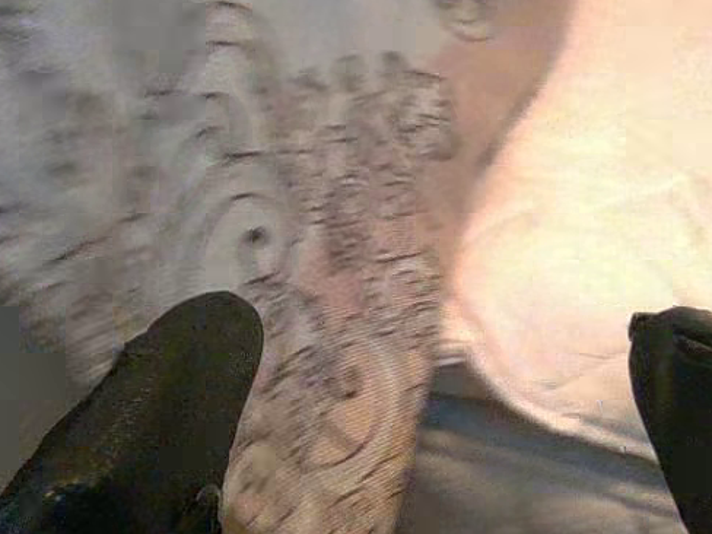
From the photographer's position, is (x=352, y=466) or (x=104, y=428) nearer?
(x=104, y=428)

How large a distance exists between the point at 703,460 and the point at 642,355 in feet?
0.072

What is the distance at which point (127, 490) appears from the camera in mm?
64

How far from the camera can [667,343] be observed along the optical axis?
8.7 cm

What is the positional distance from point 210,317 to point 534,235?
0.934ft

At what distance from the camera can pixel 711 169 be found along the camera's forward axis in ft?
1.217

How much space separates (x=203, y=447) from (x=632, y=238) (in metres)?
0.314

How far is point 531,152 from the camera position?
15.94 inches

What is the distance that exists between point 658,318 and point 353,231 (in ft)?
0.595

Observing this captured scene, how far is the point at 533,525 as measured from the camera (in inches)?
12.33

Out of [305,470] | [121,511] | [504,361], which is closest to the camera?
[121,511]

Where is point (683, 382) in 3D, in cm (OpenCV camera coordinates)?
(4.6, 1.6, 8.1)

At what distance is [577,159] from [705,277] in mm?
123

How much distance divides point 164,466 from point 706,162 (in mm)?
408

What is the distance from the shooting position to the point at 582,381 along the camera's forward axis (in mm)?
284

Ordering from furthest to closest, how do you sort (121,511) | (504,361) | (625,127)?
(625,127), (504,361), (121,511)

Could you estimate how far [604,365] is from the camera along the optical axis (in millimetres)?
287

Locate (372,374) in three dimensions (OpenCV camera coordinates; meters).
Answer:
(0.008, 0.049, 0.269)

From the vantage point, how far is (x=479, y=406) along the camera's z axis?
294mm

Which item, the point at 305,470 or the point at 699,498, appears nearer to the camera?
the point at 699,498

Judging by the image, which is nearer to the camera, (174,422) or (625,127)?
(174,422)

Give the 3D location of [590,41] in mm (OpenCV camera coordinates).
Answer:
(209, -201, 526)

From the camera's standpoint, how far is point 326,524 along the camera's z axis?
24.9 cm
